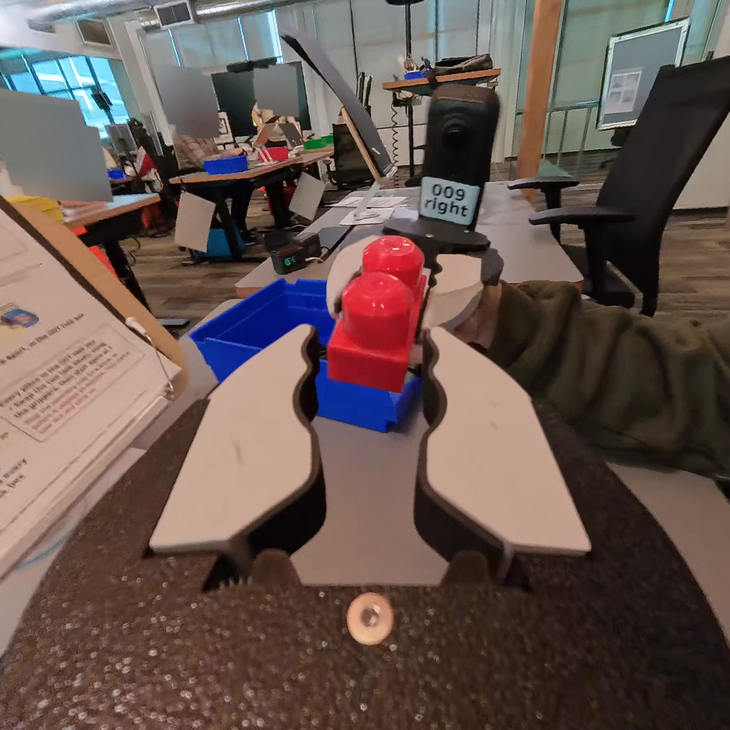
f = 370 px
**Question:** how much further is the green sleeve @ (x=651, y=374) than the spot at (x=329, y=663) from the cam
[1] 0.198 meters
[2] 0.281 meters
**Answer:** 2

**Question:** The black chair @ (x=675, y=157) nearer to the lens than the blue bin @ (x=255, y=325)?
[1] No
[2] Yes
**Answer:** 1

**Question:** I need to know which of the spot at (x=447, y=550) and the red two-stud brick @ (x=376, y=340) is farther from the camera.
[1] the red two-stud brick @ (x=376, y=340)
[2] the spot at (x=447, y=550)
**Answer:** 1

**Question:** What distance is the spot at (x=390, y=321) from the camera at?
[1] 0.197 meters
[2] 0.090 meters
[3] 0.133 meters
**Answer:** 3

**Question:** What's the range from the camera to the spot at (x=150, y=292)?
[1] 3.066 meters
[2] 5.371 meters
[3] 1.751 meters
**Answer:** 1

